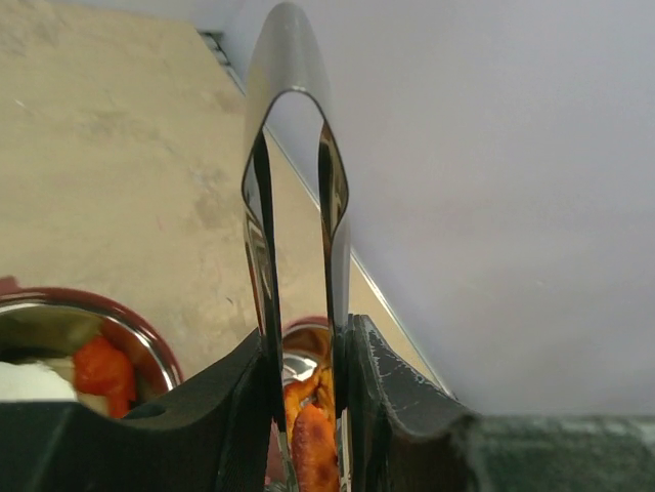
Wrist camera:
distance camera to pixel 310,242: 573 mm
distance from camera to pixel 436,261: 606 mm
measured distance pixel 11,221 to pixel 436,261: 475 mm
true distance pixel 420,122 to pixel 117,240: 384 mm
pixel 117,240 range from camera: 403 mm
distance from camera to pixel 310,192: 633 mm
